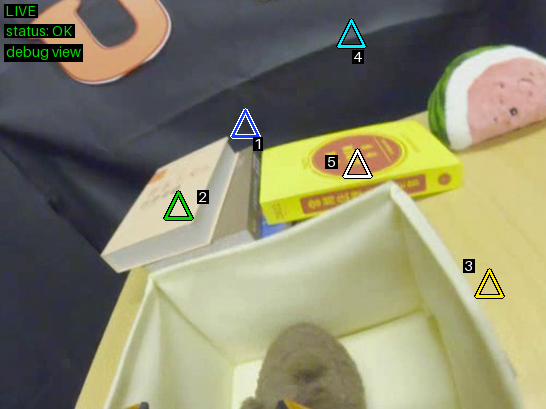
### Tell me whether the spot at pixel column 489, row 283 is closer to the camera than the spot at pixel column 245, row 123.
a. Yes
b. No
a. Yes

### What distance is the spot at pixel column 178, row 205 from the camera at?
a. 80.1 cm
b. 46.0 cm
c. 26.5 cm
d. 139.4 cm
b. 46.0 cm

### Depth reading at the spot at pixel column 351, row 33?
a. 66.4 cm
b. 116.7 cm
a. 66.4 cm

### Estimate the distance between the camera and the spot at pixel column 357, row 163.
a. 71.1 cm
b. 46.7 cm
b. 46.7 cm

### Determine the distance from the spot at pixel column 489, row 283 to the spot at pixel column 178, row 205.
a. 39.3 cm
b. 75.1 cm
a. 39.3 cm

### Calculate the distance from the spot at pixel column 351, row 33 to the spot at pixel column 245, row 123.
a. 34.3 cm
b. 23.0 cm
a. 34.3 cm

